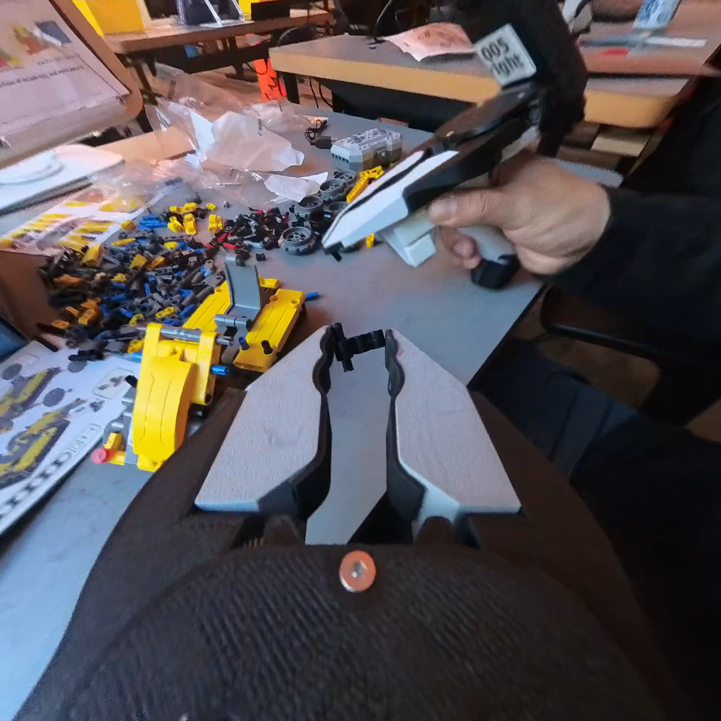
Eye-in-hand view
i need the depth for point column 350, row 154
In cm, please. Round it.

40

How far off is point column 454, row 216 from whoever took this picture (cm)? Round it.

20

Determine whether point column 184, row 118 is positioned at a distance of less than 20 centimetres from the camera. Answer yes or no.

No.

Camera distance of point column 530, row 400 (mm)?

292

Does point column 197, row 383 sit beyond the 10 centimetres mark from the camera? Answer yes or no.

Yes.

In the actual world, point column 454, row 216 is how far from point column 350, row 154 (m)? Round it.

0.28

